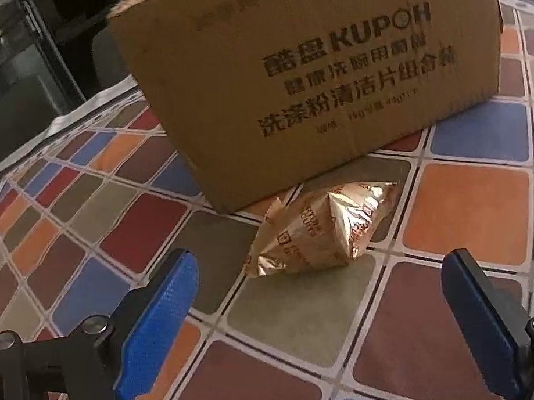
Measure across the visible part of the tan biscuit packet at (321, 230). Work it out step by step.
Physical size ≈ 3.9 cm
Opposite edges: (314, 191), (328, 268)
Size in pixels = sqrt((328 - 314)^2 + (268 - 191)^2) = 78 px
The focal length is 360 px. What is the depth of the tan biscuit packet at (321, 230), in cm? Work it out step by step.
Distance = focal length * physical size / size in pixels = 360 * 3.9 / 78 = 18.0 cm
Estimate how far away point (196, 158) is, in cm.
20.4
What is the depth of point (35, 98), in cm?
66.2
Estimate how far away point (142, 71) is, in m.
0.17
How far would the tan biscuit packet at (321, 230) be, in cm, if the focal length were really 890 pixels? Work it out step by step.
Distance = focal length * physical size / size in pixels = 890 * 3.9 / 78 = 44.5 cm
